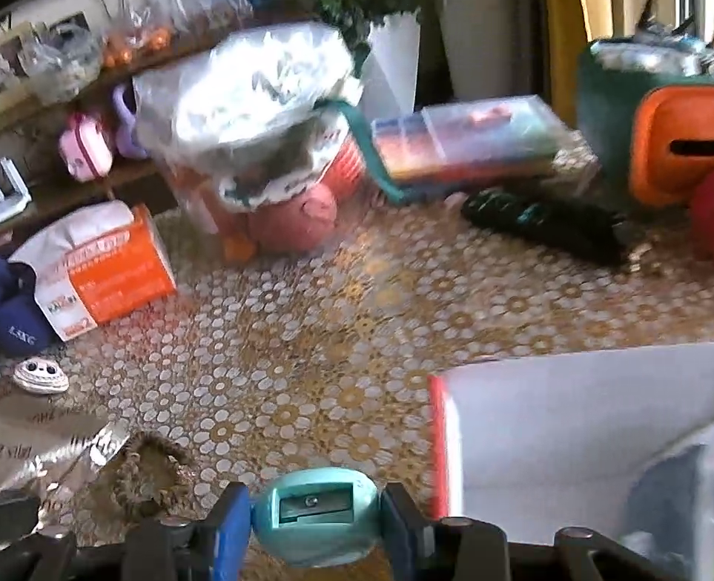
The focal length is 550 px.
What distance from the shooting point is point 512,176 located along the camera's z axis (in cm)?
53.6

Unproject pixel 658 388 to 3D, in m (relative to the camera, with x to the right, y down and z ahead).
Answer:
(0.153, 0.044, 0.247)

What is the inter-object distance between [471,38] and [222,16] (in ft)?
2.449

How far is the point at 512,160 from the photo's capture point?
1.732 ft

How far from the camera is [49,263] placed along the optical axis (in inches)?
18.79

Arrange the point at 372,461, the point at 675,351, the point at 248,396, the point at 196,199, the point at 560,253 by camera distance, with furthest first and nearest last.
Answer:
the point at 196,199 → the point at 560,253 → the point at 248,396 → the point at 372,461 → the point at 675,351

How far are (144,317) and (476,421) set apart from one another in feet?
1.160

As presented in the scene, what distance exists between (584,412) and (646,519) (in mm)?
67

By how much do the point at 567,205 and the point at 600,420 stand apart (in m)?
0.253

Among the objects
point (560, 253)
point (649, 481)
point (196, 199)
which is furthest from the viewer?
point (196, 199)

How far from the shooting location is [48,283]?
45.9 centimetres

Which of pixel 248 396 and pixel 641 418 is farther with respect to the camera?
pixel 248 396

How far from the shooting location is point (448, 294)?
0.448 metres

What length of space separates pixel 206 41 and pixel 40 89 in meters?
0.510

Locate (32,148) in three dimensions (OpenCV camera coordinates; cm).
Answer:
(-112.1, -53.8, 167.8)

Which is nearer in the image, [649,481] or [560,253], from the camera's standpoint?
[649,481]

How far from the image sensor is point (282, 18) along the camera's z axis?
1.479 meters

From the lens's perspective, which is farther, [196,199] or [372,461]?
[196,199]

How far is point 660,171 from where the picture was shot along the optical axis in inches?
17.20

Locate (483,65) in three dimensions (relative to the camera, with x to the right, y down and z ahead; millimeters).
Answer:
(397, -703, 1595)

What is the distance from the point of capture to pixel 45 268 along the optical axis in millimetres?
477

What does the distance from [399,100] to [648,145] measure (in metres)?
1.340

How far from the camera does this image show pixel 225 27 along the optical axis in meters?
1.498
